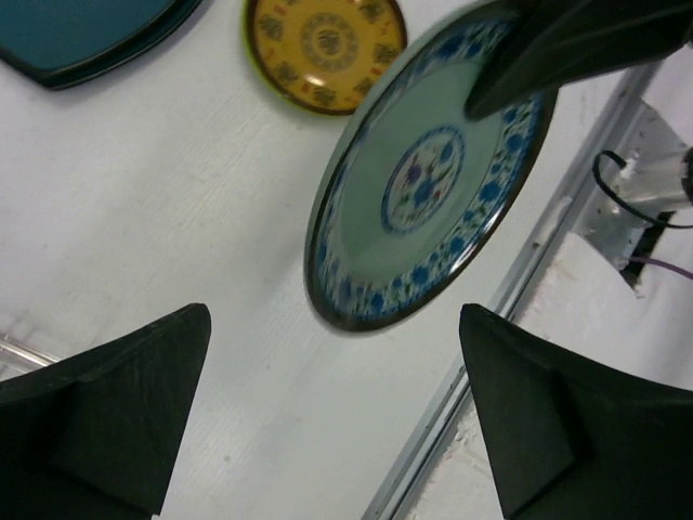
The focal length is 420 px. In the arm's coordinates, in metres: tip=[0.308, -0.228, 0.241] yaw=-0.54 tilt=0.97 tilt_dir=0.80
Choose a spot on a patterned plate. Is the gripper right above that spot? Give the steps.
Patterned plate: pixel (321, 51)
Going straight down, the gripper lands at: (324, 310)
Gap right in the image ≈ 0.052 m
Gap up in the image ≈ 0.225 m
Image right, in the arm's axes = (cos(yaw), sin(yaw)) = (cos(-0.54), sin(-0.54)) = (0.858, -0.514)
Image up, in the arm's axes = (-sin(yaw), cos(yaw)) = (0.514, 0.858)
Move = gap right × image right + gap up × image up = 0.052 × (0.858, -0.514) + 0.225 × (0.514, 0.858) = (0.160, 0.166) m
Goal = tip + move = (0.308, -0.228) + (0.160, 0.166) = (0.468, -0.062) m
Distance to move = √(0.160² + 0.166²) = 0.231 m
Lined up (within 0.02 m)? 0.231 ≥ 0.02, so no
